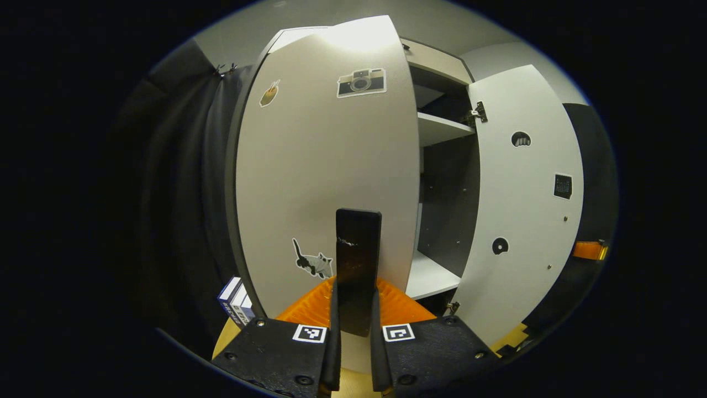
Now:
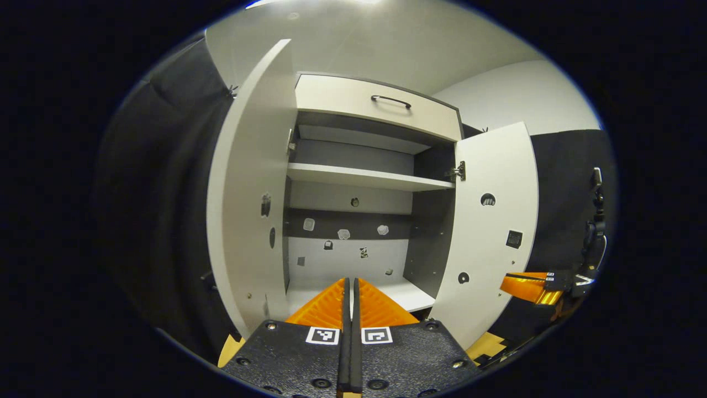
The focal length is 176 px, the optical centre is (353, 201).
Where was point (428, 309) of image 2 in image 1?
[452, 291]
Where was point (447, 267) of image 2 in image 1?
[476, 234]
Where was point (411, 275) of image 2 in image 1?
[427, 248]
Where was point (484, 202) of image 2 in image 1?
[516, 142]
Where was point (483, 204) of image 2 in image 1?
[516, 145]
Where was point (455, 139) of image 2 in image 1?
[466, 81]
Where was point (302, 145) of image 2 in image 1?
hidden
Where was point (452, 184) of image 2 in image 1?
[471, 129]
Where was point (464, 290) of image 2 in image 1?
[500, 263]
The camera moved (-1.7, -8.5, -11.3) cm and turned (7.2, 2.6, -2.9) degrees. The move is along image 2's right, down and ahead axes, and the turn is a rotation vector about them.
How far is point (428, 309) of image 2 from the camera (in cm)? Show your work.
Match in image 1: (452, 291)
Lens distortion: too large to triangulate
Depth: about 47.4 cm
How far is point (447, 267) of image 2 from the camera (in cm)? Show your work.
Match in image 1: (476, 234)
Lens distortion: too large to triangulate
Depth: about 45.0 cm
